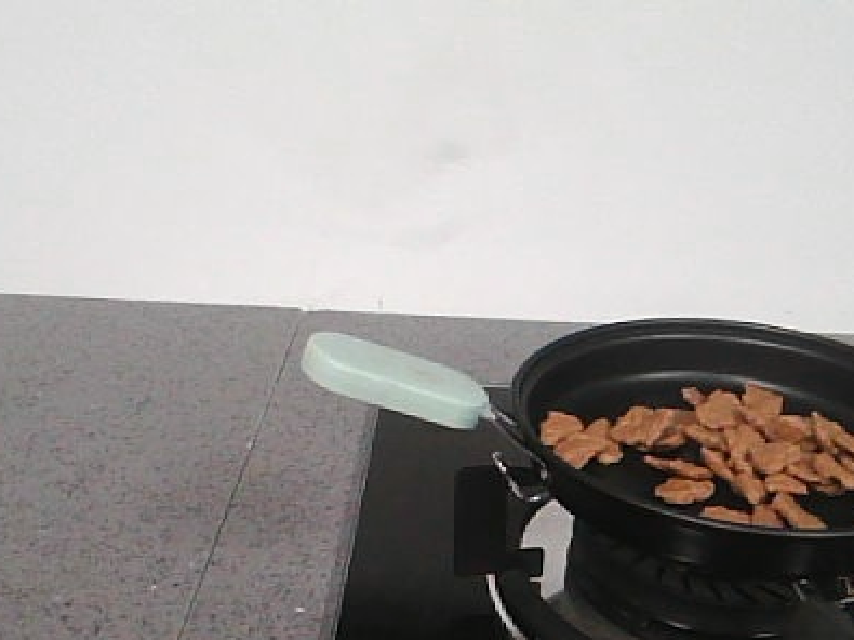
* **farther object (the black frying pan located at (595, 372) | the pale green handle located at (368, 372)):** black frying pan
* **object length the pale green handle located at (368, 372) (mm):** 66
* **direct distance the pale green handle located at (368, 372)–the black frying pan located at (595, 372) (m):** 0.14
